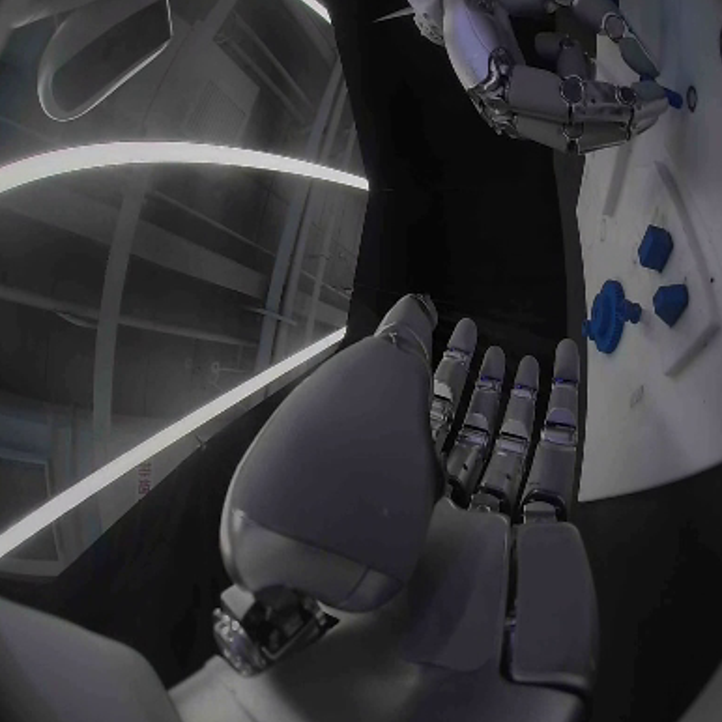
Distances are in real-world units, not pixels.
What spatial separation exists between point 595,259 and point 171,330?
2483 mm

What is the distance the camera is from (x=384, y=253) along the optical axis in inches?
62.60

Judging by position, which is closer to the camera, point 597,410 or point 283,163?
point 597,410

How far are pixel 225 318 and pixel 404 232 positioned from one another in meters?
1.80

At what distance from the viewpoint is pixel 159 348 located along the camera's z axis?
6.002 ft

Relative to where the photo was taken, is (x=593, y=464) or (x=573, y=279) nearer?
(x=593, y=464)

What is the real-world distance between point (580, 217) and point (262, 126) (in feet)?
8.71

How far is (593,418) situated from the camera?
0.18 meters

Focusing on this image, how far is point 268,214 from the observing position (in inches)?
88.92

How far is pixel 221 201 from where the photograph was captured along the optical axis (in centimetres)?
184.6

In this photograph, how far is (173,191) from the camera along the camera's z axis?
1488mm

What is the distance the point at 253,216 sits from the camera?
7.021 feet

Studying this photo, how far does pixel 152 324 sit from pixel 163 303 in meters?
0.17

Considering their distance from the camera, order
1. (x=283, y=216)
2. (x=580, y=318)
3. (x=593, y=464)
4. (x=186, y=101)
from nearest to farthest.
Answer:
1. (x=593, y=464)
2. (x=580, y=318)
3. (x=186, y=101)
4. (x=283, y=216)

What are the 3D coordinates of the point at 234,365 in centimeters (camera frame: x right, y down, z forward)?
(-130.9, 5.2, 247.3)

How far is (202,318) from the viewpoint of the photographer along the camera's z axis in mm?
2085

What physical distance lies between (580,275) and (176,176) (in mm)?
2358

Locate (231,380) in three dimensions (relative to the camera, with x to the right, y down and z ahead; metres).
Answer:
(-1.358, 0.177, 2.482)

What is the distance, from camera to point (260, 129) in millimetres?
1934

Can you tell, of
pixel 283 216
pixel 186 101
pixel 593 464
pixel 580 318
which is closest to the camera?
pixel 593 464

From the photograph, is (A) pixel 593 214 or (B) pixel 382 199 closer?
(A) pixel 593 214

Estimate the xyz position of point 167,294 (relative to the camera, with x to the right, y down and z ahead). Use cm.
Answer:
(-161.1, -41.2, 174.2)

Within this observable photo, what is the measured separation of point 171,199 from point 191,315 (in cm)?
82.0
